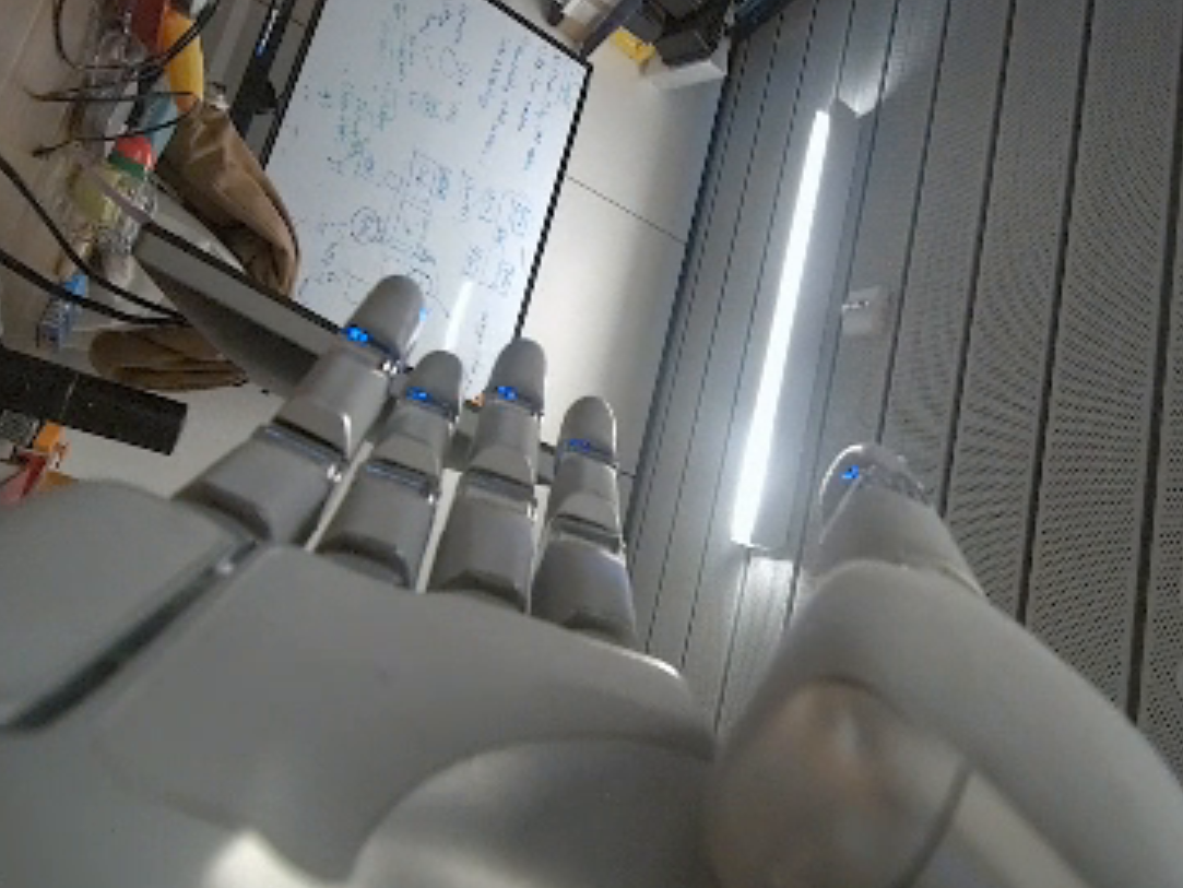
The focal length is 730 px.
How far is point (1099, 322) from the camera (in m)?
1.400
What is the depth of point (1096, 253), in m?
1.440
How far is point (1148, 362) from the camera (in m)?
1.306
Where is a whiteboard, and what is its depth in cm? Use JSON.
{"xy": [427, 122], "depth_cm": 197.3}
